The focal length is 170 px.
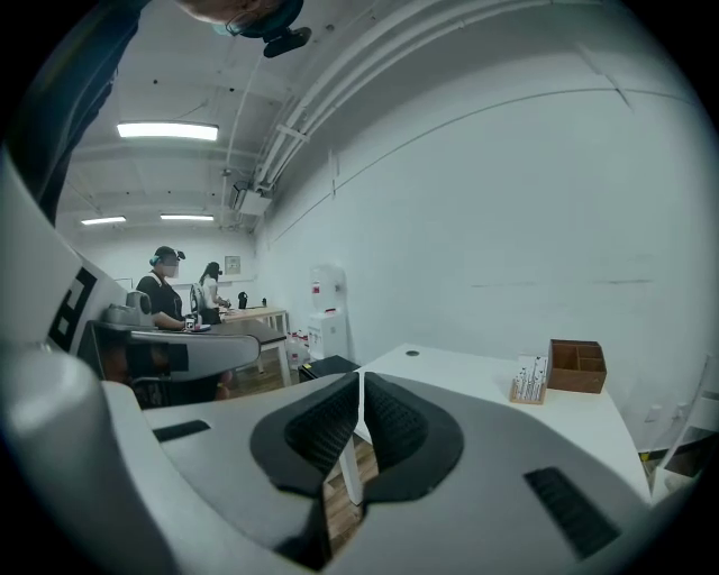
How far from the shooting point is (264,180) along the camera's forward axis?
2231 mm

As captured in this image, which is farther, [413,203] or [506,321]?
[413,203]

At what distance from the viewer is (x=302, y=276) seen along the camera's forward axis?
2.365 m

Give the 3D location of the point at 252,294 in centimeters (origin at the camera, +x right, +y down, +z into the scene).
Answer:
(-348.1, 23.0, 490.8)

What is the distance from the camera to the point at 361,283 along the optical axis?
1506mm

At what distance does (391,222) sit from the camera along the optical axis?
1.224m

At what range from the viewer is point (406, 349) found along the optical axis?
861mm

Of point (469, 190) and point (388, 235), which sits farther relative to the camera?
point (388, 235)

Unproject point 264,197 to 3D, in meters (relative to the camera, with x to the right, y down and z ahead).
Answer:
(-1.835, -1.732, 2.765)

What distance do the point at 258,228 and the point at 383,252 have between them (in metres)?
4.623

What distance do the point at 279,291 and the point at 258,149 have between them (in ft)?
8.739

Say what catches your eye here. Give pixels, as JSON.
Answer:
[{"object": "box", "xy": [578, 365]}]

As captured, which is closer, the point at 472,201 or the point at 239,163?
the point at 472,201

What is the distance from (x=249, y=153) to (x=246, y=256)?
3432mm

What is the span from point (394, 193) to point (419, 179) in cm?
21.8

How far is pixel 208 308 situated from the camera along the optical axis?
1688mm

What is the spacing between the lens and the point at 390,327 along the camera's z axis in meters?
1.296

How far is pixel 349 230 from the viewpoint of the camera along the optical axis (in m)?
1.570
